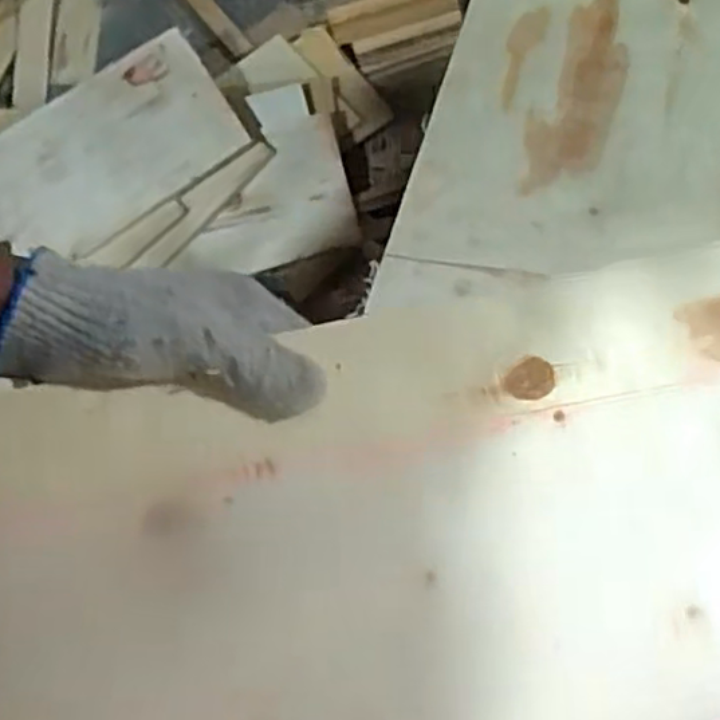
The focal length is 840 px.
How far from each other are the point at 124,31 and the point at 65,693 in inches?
56.84

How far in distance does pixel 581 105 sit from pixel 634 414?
24.7 cm

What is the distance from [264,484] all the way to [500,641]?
0.435 feet

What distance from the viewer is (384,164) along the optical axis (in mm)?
1464

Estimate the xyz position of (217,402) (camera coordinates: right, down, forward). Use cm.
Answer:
(-6.3, 2.0, 42.1)

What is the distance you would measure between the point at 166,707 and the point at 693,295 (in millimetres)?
326

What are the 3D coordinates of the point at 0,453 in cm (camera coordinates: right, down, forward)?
(-15.2, 4.1, 41.3)

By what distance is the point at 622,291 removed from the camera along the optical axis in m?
0.436

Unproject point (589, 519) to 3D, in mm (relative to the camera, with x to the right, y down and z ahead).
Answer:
(116, 80, 407)

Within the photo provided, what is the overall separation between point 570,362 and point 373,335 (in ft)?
0.339

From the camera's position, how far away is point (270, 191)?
1378 millimetres

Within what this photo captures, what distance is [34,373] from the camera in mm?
423

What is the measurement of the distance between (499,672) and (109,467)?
0.201 m

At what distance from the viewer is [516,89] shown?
57.0 cm

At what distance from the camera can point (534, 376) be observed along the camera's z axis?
0.429 metres

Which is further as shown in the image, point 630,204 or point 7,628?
point 630,204

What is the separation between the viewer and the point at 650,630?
0.390 meters

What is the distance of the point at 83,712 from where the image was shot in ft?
1.237

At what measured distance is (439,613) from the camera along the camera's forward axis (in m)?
0.392
